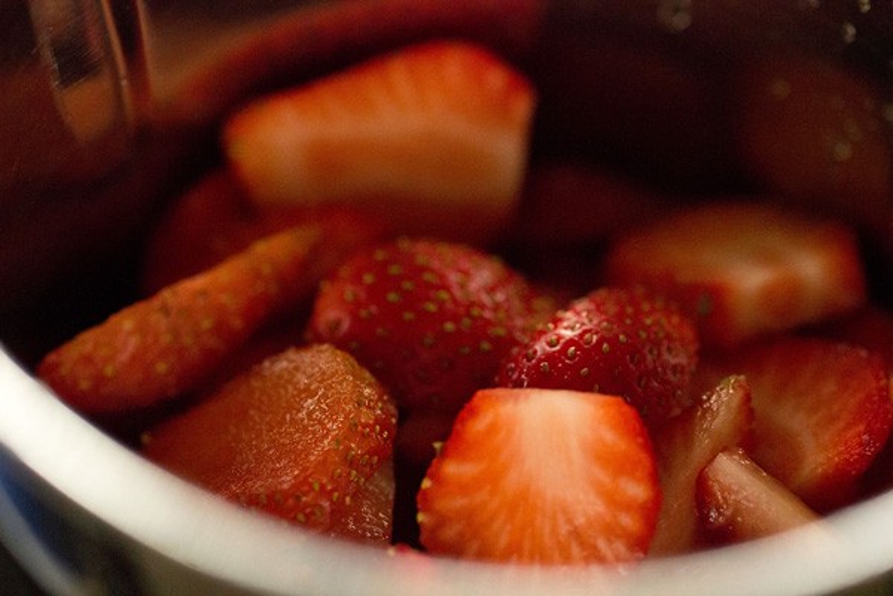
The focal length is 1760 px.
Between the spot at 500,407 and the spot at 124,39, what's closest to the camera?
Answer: spot at 500,407
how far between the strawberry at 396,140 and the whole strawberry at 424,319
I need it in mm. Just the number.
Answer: 31
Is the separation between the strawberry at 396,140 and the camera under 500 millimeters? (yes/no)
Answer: Yes
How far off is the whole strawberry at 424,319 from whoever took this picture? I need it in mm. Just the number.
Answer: 186
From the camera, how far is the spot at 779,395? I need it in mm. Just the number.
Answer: 185
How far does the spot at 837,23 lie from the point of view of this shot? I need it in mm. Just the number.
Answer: 197
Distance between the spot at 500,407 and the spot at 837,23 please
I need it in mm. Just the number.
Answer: 65
